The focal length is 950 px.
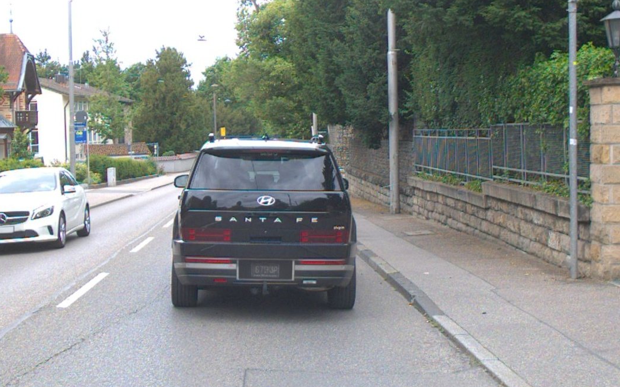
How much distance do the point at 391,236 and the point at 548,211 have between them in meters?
5.45

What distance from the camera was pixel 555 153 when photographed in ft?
41.1

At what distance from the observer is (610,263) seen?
10596 millimetres

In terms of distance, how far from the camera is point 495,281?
1117 cm

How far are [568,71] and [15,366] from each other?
7.43 m

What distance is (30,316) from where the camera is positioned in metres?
9.00

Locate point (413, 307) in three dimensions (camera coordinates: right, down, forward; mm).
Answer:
(1091, 1151, 10257)

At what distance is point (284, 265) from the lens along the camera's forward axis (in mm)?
8860

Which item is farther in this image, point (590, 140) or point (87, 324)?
point (590, 140)

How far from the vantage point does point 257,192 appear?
8848 mm

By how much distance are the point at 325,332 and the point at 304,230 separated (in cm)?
90

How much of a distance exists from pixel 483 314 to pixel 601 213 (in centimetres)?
233

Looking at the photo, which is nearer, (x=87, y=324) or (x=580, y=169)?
(x=87, y=324)

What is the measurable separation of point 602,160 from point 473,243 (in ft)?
16.7

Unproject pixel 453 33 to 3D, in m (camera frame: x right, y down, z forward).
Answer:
(2.11, -2.25, 14.16)

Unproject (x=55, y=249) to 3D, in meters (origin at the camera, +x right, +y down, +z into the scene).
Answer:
(-4.55, 0.96, 16.84)

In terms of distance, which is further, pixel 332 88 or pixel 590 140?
pixel 332 88

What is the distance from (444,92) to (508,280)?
816cm

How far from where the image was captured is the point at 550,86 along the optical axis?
40.3 ft

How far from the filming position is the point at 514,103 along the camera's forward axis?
550 inches

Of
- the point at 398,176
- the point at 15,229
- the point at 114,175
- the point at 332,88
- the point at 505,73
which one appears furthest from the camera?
the point at 114,175

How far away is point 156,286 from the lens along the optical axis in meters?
11.3

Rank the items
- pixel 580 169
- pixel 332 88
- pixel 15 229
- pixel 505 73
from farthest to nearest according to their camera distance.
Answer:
pixel 332 88 → pixel 15 229 → pixel 505 73 → pixel 580 169
